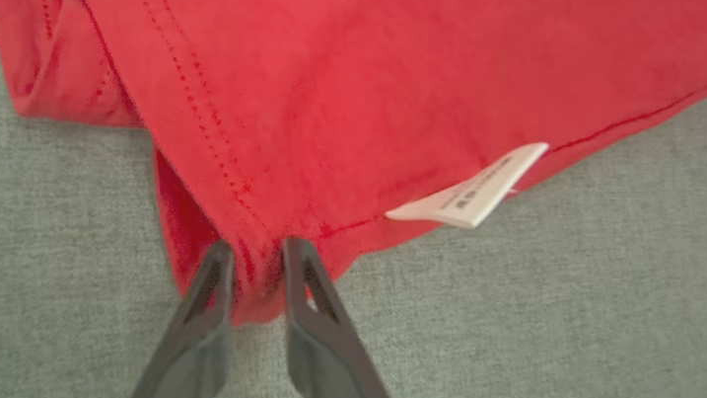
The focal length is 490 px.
Is it pixel column 350, row 144 or pixel column 42, row 295 that's farther from the camera? Reply in plain English. -> From the camera's viewpoint, the farther of pixel column 350, row 144 and pixel column 42, row 295 is pixel column 350, row 144.
Is it pixel column 295, row 20 or pixel column 11, row 189 that's farther from the camera? Reply in plain English. -> From the camera's viewpoint, the farther of pixel column 295, row 20 and pixel column 11, row 189 is pixel column 295, row 20.
Is it pixel column 529, row 389 or pixel column 1, row 49 that's farther from the camera? Reply in plain English. -> From the camera's viewpoint, the farther of pixel column 529, row 389 and pixel column 1, row 49 is pixel column 529, row 389.
Report the depth value at pixel column 216, row 56. Reply in plain English. -> Pixel column 216, row 56 appears at a camera distance of 11.1 cm.
distance from pixel column 42, row 295 to pixel column 295, row 20? Reply in plain English. -> From pixel column 42, row 295 to pixel column 295, row 20 it is 8.9 cm.
